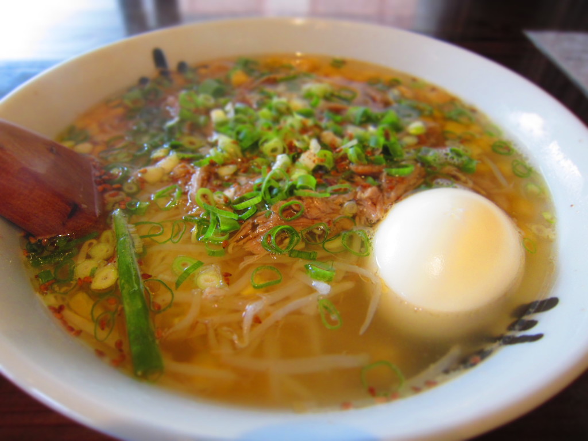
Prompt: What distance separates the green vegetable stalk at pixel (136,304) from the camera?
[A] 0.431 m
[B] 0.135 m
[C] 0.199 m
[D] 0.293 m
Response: [B] 0.135 m

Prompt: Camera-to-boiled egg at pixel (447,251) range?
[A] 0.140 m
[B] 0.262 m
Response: [A] 0.140 m

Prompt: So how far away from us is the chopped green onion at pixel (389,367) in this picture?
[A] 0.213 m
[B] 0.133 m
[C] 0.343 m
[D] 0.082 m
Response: [B] 0.133 m

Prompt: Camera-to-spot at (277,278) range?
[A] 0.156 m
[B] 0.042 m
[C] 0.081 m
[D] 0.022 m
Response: [A] 0.156 m

